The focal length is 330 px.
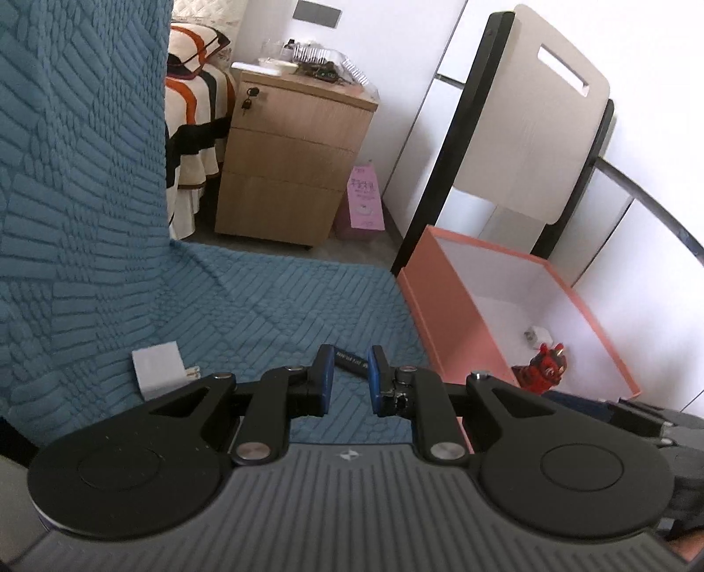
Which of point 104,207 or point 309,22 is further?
point 309,22

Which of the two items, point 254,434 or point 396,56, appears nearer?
point 254,434

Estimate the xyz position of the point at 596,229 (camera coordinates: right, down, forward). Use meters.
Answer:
(0.501, -0.094, 0.517)

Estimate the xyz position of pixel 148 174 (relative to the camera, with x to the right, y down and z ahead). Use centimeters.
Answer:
(-23.4, -12.1, 32.1)

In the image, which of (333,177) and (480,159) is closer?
(480,159)

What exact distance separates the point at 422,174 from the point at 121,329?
4.071 ft

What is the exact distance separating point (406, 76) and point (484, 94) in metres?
1.00

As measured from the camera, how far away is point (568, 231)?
58.4 cm

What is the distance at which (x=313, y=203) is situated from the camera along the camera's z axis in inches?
42.69

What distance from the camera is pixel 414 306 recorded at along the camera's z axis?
48.5 cm

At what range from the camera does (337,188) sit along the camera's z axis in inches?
41.90

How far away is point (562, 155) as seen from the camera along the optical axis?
48.9 cm

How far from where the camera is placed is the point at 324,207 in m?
1.10

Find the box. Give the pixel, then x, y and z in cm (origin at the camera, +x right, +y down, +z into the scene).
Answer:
[449, 308], at (13.0, 4.1, 40.8)

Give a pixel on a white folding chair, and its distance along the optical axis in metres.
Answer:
(528, 123), 0.440 metres

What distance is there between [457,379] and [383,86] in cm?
127.3

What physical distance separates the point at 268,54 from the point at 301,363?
3.642ft

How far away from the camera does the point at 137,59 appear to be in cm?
21.9

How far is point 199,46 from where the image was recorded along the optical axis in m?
0.71
